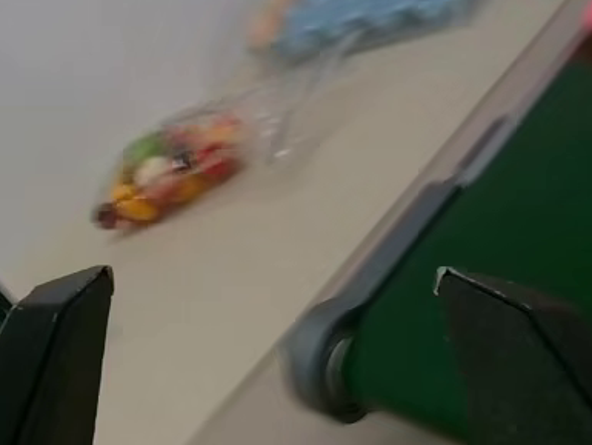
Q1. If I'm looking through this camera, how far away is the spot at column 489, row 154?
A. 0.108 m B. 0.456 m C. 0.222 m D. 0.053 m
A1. C

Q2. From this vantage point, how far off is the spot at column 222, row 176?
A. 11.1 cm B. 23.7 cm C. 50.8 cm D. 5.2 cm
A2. C

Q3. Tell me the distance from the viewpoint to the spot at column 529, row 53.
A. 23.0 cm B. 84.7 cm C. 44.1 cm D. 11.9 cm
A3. C

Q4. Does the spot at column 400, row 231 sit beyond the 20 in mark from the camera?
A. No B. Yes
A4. A

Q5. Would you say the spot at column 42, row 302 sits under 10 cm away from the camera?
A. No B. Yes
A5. B

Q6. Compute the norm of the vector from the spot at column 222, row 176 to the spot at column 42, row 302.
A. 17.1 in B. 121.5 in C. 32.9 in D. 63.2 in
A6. A

